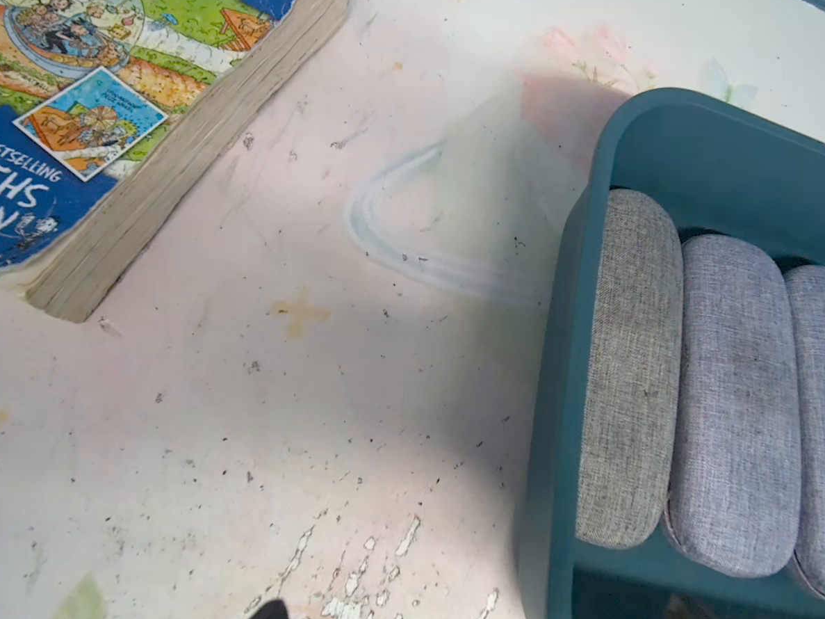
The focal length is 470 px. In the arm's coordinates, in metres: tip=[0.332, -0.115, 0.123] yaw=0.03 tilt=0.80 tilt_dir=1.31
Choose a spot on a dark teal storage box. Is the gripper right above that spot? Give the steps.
Dark teal storage box: at (744, 179)
Where the gripper would land: (403, 534)
Offset right in the image: about 0.159 m
Offset up in the image: about 0.158 m
Image right, in the arm's axes = (cos(yaw), sin(yaw)) = (cos(0.03), sin(0.03)) = (1.000, 0.030)
Image up, in the arm's axes = (-sin(yaw), cos(yaw)) = (-0.030, 1.000)
Move = offset right * image right + offset up * image up = 0.159 * (1.000, 0.030) + 0.158 * (-0.030, 1.000) = (0.154, 0.163) m
Goal = tip + move = (0.332, -0.115) + (0.154, 0.163) = (0.486, 0.048) m
Length of the move = sqrt(0.154^2 + 0.163^2) = 0.224 m
Lined up (within 0.02 m)? 0.224 >= 0.02, so no
